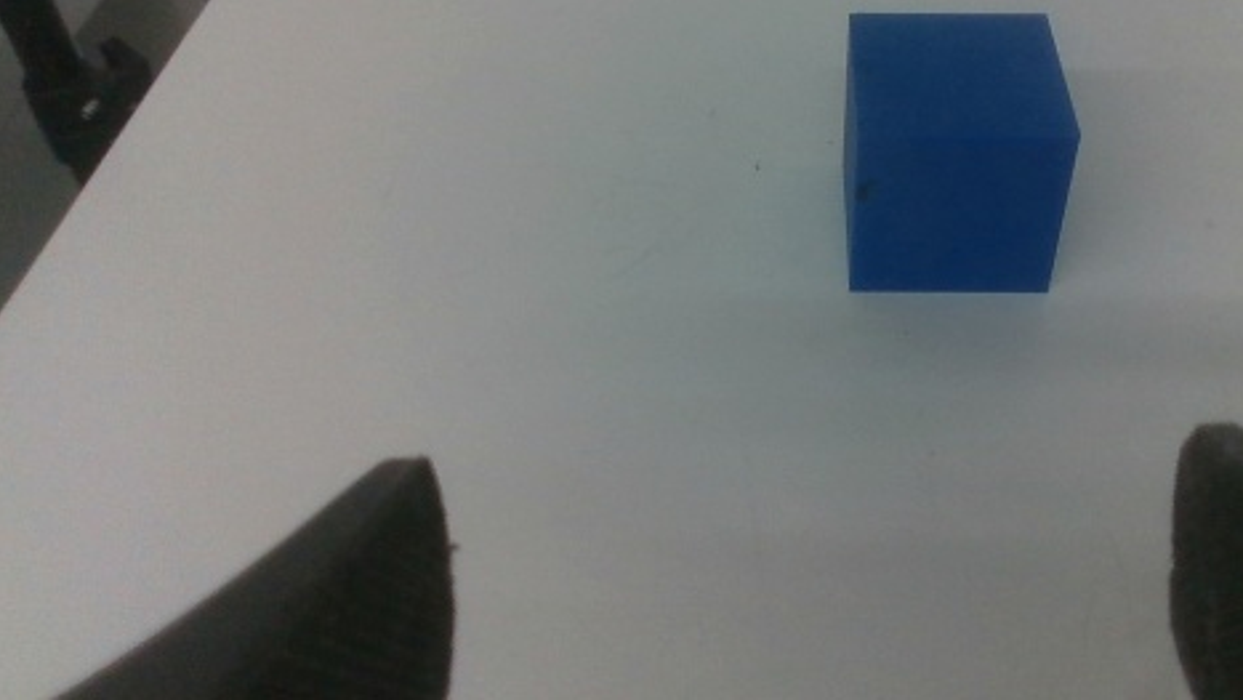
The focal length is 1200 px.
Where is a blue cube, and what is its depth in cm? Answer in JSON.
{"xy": [959, 150], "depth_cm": 25.7}
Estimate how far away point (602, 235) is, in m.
0.307
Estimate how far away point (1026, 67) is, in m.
0.271
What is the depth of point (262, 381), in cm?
27.1
